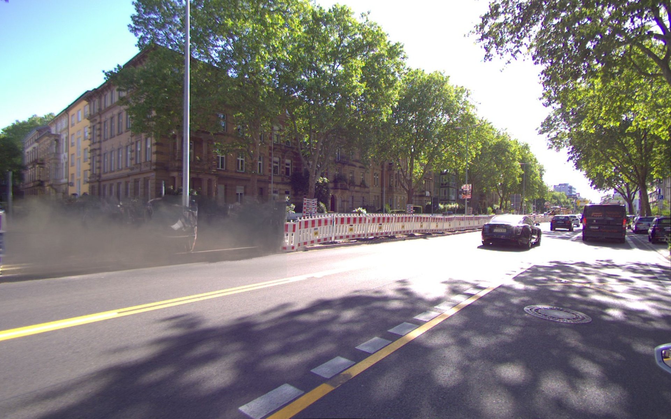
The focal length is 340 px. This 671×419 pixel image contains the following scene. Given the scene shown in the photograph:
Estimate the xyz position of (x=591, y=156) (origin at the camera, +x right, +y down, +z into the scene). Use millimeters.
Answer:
(30950, -6471, 41958)

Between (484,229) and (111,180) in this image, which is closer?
(484,229)

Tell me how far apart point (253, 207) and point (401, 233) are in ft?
50.0

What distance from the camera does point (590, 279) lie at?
7702mm

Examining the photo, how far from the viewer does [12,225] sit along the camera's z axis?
613 centimetres

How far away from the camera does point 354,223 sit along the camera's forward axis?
14313mm

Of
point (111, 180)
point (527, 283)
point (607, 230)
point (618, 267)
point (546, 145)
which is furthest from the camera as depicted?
point (546, 145)

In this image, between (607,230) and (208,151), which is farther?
(208,151)

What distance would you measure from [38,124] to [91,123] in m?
38.9

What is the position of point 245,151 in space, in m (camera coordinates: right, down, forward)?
(-8.35, -5.31, 31.20)

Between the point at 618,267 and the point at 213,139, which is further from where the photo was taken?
the point at 213,139

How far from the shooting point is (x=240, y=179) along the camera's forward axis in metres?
38.1

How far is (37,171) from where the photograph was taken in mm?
62332

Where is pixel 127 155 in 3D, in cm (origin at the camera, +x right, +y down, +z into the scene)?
(-2168, -562, 3541)

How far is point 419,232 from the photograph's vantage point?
62.7 feet

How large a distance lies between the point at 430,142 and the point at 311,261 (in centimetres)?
4420

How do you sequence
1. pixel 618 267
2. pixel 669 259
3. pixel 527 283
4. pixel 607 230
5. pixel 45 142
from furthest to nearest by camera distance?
1. pixel 45 142
2. pixel 607 230
3. pixel 669 259
4. pixel 618 267
5. pixel 527 283

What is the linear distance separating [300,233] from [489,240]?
28.5 feet

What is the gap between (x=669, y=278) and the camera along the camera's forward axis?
7.96 metres

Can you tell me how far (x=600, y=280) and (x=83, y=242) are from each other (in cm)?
1956

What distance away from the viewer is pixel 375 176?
2419 inches

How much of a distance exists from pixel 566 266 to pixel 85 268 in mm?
11911

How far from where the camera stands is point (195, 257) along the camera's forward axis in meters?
9.46
